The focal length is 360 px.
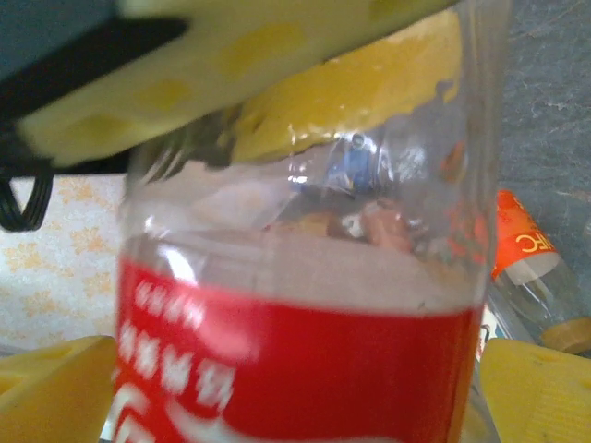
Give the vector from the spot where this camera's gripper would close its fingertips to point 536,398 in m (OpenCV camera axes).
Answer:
(0.047, 0.001, -0.021)

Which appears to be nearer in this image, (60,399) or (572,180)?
(60,399)

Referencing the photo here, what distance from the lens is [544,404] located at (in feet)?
0.228

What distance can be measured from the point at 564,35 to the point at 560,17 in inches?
1.49

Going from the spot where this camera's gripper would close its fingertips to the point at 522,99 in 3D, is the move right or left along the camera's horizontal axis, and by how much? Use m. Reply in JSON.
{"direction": "right", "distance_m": 0.281}

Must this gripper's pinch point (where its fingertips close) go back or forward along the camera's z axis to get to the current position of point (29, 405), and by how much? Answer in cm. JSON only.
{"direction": "back", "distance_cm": 3.0}

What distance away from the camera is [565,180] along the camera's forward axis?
1.219 feet

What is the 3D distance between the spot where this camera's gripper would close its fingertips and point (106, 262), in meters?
0.627

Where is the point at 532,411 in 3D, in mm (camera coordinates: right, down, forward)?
(48, 39, 73)

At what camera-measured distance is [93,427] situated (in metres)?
0.083

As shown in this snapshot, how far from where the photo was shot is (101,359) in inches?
3.36

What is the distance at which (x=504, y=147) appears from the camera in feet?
1.424

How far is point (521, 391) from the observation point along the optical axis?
0.076 meters

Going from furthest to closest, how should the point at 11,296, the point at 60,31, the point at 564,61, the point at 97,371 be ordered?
the point at 11,296 > the point at 564,61 > the point at 97,371 > the point at 60,31

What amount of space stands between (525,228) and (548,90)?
22.0cm

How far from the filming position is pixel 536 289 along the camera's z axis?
0.305m

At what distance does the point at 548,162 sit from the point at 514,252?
0.479 ft

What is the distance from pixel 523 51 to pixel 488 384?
542 mm

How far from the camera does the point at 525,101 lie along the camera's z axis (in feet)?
1.463

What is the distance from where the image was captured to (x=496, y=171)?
414 millimetres

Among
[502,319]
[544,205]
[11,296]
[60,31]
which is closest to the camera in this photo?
[60,31]

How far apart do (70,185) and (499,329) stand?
0.596 meters

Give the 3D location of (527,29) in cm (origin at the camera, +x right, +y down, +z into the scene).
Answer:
(31.8, -26.4, 49.7)

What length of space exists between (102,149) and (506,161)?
0.460 meters

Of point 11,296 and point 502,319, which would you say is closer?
point 502,319

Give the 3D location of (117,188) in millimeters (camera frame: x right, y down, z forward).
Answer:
(-301, -49, 596)

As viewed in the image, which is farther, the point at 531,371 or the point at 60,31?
the point at 531,371
